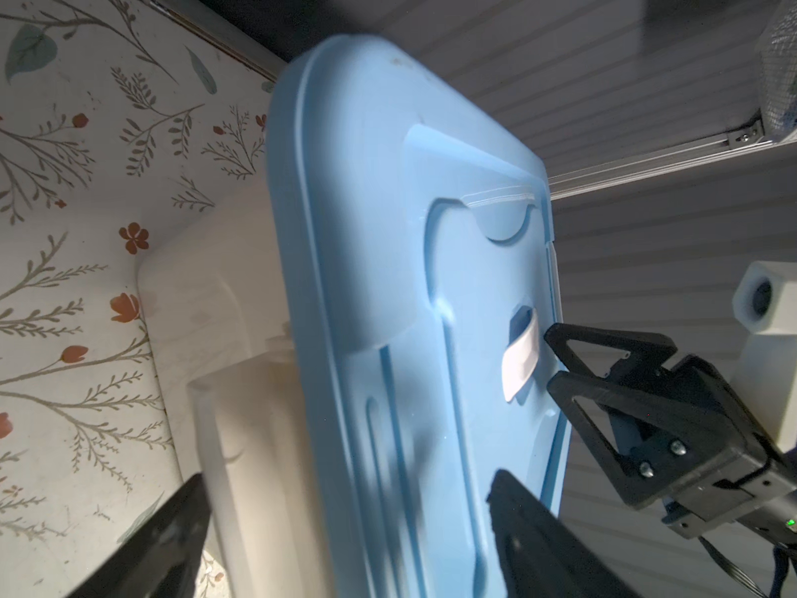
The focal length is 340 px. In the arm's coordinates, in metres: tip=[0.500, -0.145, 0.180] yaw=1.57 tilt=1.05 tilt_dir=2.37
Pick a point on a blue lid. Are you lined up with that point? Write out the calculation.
Blue lid: at (410, 192)
Spot straight below the gripper: (346, 493)
Offset right in the picture: about -0.003 m
Offset up in the picture: about 0.076 m
Picture right, in the arm's axes = (cos(yaw), sin(yaw)) = (cos(1.57), sin(1.57)) = (0.001, 1.000)
Picture up, in the arm's axes = (-sin(yaw), cos(yaw)) = (-1.000, 0.001)
Move = offset right * picture right + offset up * picture up = -0.003 * (0.001, 1.000) + 0.076 * (-1.000, 0.001) = (-0.076, -0.003) m
Target = tip + move = (0.500, -0.145) + (-0.076, -0.003) = (0.424, -0.148) m
Distance to move = sqrt((-0.076)^2 + (-0.003)^2) = 0.076 m
Lined up (within 0.02 m)? 0.076 >= 0.02, so no
